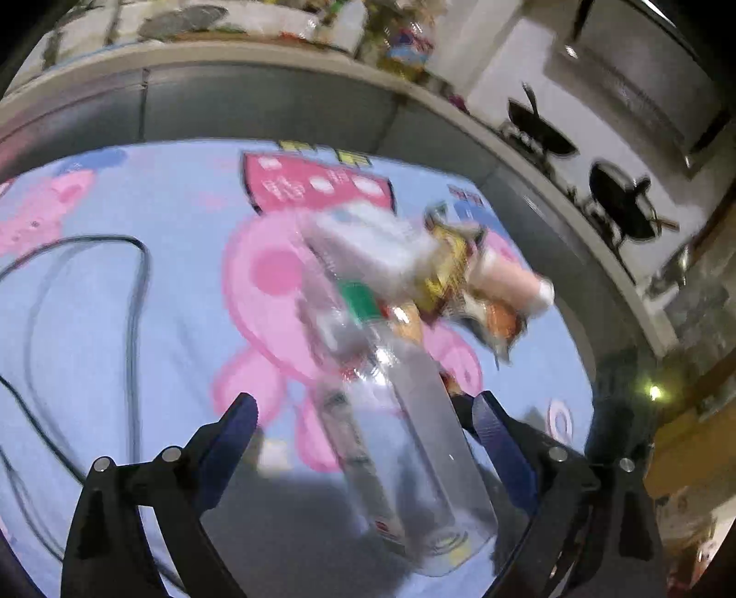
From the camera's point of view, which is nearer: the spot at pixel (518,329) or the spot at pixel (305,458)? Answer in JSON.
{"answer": "spot at pixel (305,458)"}
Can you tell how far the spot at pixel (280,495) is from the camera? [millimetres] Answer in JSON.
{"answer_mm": 132}
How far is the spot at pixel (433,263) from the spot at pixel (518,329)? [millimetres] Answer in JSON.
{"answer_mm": 127}
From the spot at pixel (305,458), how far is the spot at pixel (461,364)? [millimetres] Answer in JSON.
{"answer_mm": 157}
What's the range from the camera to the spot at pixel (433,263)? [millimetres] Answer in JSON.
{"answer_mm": 211}
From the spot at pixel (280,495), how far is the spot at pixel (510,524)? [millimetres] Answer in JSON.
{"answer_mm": 197}
